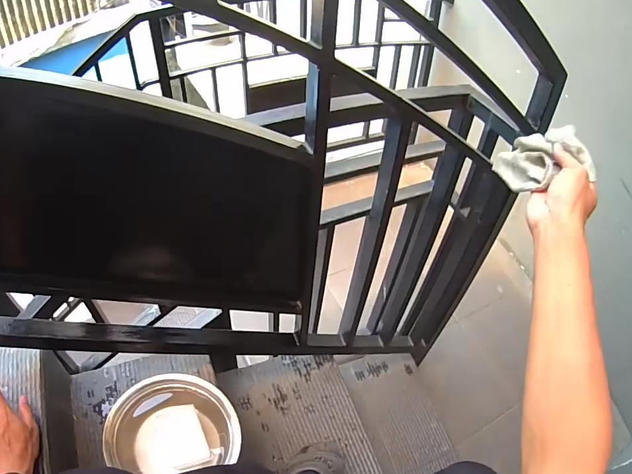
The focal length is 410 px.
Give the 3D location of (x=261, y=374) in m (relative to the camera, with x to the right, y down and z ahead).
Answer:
(-0.127, 0.326, 0.927)

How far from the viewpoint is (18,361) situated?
0.535 meters

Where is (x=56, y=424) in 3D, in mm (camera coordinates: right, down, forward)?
(-433, 304, 528)

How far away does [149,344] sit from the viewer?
73.1 centimetres

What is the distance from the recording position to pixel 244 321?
53.04 inches

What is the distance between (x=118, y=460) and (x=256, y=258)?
41.0 cm

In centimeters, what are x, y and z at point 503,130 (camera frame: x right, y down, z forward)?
(36.2, -21.4, 70.5)

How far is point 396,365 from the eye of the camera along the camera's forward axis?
116.4 centimetres

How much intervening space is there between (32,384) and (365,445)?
69.8cm

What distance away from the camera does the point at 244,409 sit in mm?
864

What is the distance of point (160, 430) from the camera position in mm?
610

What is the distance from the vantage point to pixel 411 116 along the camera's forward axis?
0.507 meters

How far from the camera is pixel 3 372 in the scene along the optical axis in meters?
0.514

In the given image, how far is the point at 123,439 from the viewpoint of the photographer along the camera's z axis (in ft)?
1.874
